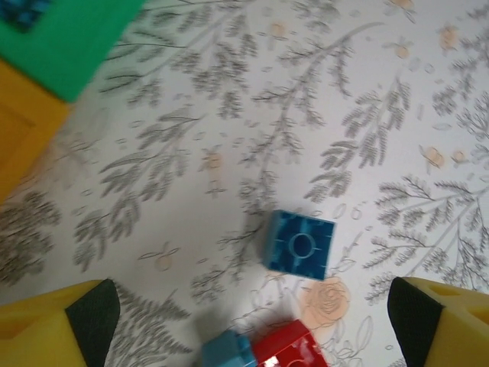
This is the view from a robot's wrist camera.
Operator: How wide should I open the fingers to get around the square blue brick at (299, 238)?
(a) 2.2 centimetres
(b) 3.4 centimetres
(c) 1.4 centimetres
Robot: b
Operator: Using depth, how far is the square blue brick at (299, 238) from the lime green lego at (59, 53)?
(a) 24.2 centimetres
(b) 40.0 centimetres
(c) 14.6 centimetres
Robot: c
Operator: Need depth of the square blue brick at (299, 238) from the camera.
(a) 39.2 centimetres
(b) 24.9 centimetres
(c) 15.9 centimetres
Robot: c
